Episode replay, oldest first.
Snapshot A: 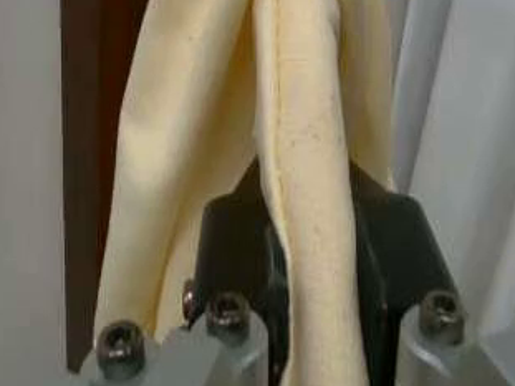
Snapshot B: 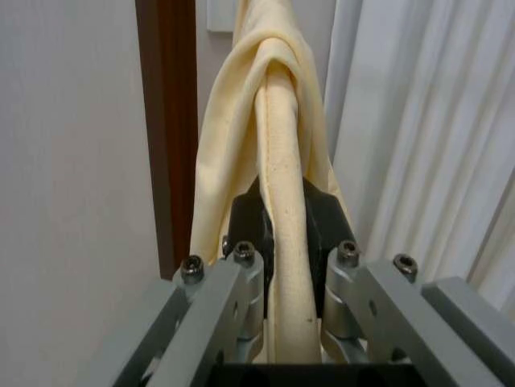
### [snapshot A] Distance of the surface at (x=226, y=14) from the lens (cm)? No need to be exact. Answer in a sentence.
The surface at (x=226, y=14) sits 13 cm from the camera.

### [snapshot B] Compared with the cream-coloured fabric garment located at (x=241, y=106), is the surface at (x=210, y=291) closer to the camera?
yes

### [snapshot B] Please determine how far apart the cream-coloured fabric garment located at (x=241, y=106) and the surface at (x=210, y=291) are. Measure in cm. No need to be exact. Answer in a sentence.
The cream-coloured fabric garment located at (x=241, y=106) and the surface at (x=210, y=291) are 8 cm apart.

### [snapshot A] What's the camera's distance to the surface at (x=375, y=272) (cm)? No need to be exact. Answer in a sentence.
The distance from the camera to the surface at (x=375, y=272) is 10 cm.

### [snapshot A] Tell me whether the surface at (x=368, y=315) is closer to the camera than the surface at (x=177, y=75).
yes

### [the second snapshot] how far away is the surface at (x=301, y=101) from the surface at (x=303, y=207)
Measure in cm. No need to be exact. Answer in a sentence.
The distance of the surface at (x=303, y=207) from the surface at (x=301, y=101) is about 5 cm.

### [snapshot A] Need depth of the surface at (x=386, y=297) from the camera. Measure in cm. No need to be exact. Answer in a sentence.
The z-distance from the camera to the surface at (x=386, y=297) is 10 cm.

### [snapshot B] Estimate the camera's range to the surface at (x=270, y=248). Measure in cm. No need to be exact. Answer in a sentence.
In camera coordinates, the surface at (x=270, y=248) has a depth of 10 cm.

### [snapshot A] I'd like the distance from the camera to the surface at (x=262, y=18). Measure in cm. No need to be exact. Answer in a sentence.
The surface at (x=262, y=18) has a depth from the camera of 13 cm.

